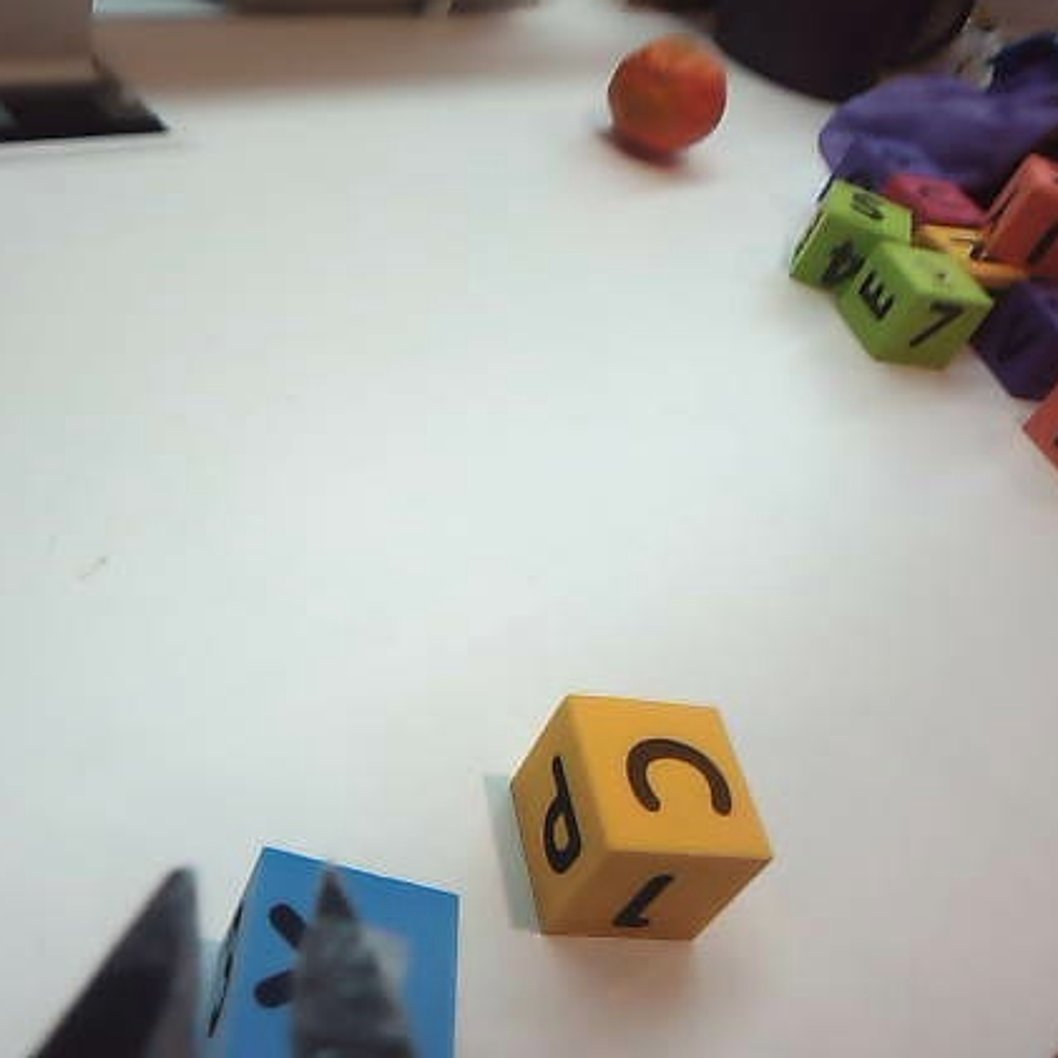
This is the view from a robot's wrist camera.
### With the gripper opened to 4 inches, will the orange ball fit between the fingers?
yep

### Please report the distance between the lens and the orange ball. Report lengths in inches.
30.1 inches

